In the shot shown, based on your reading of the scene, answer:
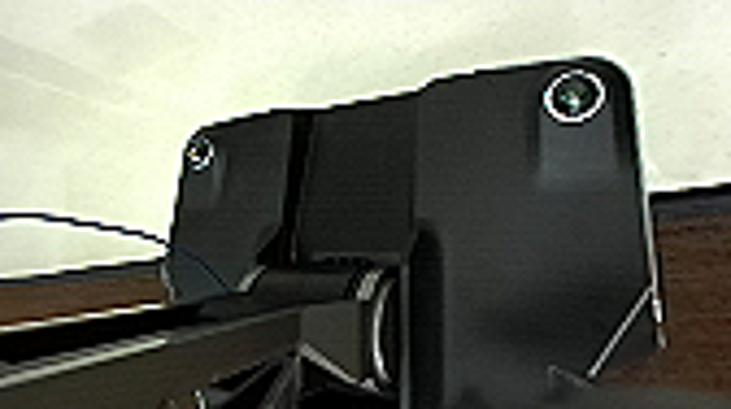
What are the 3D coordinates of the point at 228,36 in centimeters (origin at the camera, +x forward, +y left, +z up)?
(105.4, 36.4, 44.9)

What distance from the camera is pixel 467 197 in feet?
1.465

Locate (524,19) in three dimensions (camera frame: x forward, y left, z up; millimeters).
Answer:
(748, -304, 352)

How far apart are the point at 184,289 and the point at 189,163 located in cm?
20.7

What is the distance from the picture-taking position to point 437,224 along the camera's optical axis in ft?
1.474

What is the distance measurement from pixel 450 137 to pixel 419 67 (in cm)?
40.7

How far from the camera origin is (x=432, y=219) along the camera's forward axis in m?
0.452

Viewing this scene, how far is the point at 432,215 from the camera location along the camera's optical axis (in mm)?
453

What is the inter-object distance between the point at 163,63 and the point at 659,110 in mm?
1223

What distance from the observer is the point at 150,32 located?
3.987ft

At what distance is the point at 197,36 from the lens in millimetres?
1109

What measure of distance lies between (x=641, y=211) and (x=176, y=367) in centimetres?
41.7

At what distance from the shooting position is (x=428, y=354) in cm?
42.3

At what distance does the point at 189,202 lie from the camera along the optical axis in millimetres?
650

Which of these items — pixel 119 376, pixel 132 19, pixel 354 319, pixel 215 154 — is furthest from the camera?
pixel 132 19

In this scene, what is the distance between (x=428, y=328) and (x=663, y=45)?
619 millimetres

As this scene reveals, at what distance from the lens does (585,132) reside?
16.43 inches

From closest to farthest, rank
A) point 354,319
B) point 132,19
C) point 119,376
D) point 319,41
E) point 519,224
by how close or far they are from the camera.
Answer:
point 119,376
point 354,319
point 519,224
point 319,41
point 132,19

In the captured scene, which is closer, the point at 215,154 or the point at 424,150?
the point at 424,150

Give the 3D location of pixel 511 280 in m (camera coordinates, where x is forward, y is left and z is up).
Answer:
(0.415, -0.154, -0.080)

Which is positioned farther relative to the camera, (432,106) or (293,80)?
(293,80)

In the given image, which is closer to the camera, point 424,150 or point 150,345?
point 150,345

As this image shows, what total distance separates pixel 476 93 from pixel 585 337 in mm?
287
